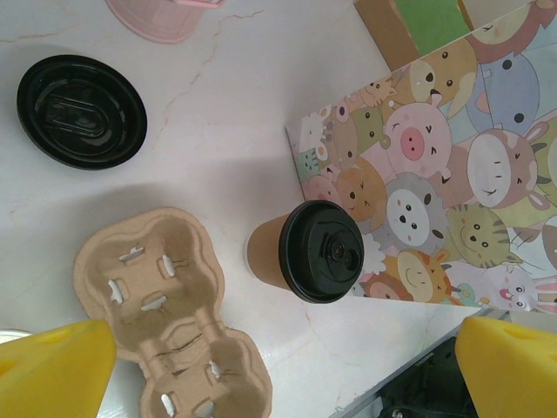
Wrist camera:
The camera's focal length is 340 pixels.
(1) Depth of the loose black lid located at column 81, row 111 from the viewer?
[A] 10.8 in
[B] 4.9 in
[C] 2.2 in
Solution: A
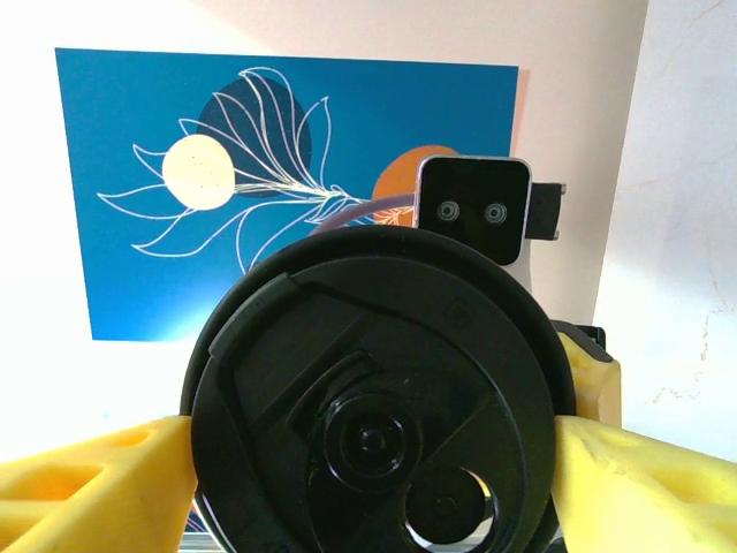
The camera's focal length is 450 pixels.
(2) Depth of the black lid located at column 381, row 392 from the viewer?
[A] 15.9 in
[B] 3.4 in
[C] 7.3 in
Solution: B
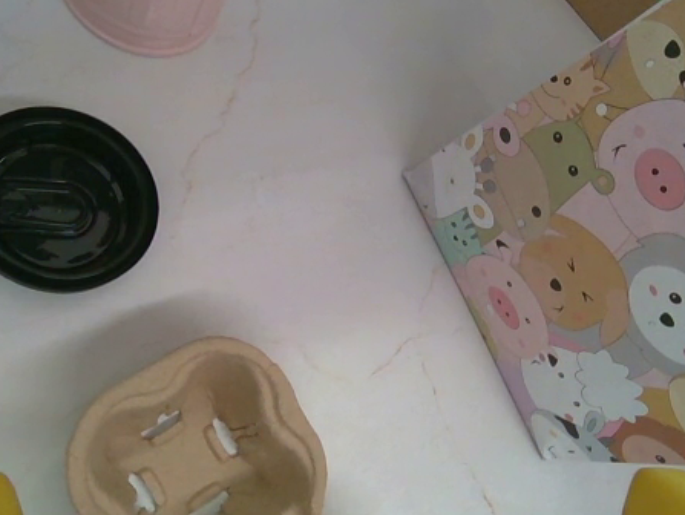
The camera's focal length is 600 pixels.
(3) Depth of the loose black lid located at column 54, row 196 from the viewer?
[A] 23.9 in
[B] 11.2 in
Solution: B
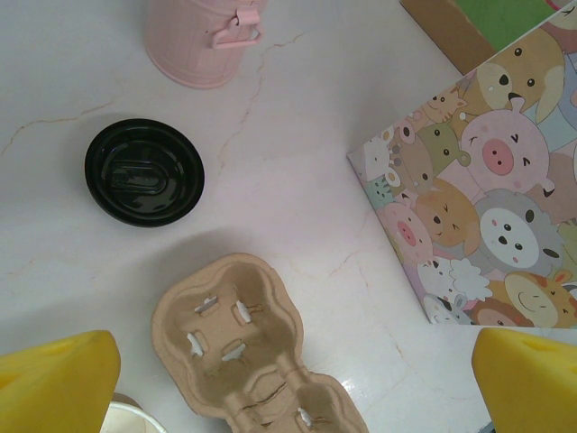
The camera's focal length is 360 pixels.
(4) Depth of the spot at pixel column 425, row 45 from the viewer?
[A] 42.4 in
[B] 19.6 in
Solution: B
